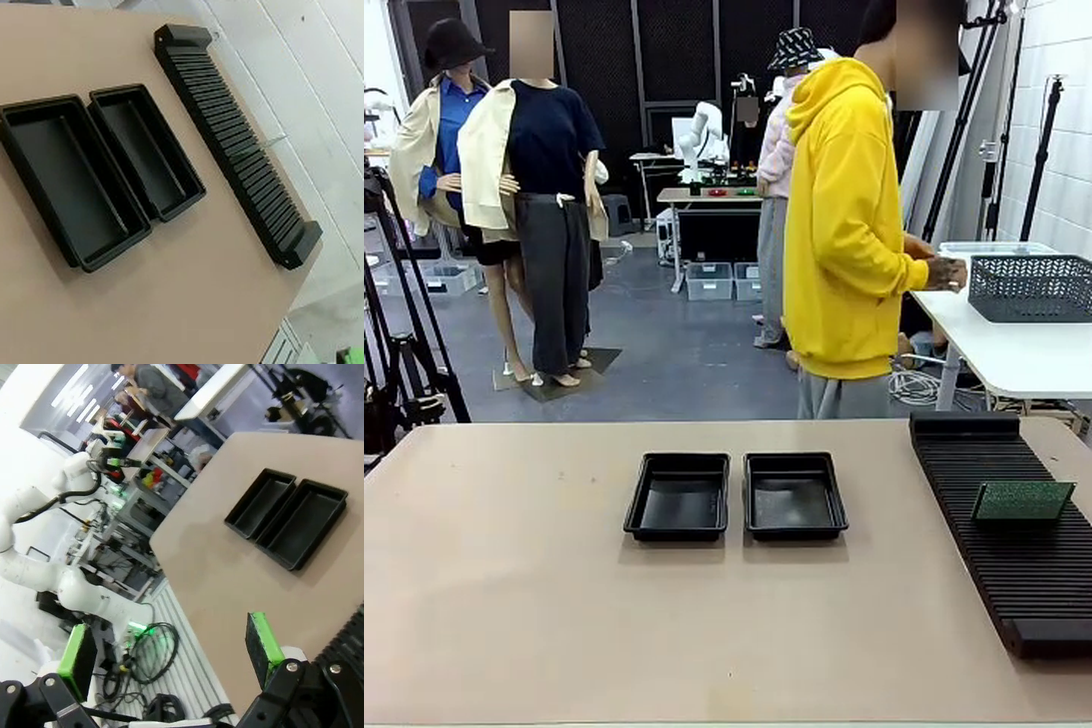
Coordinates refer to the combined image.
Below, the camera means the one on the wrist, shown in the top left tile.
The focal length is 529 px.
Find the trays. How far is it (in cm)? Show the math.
Position in the image: (72, 183)
Edge pixels: (31, 101), (116, 256)
Span in the image = √((116 - 31)² + (256 - 101)²) = 177 px
True span ≈ 19.1 cm
Depth = focal length · true span / span in the image = 529 · 19.1 / 177 = 57.1 cm
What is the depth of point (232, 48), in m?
2.12
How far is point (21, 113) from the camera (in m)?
0.53
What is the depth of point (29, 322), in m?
0.46
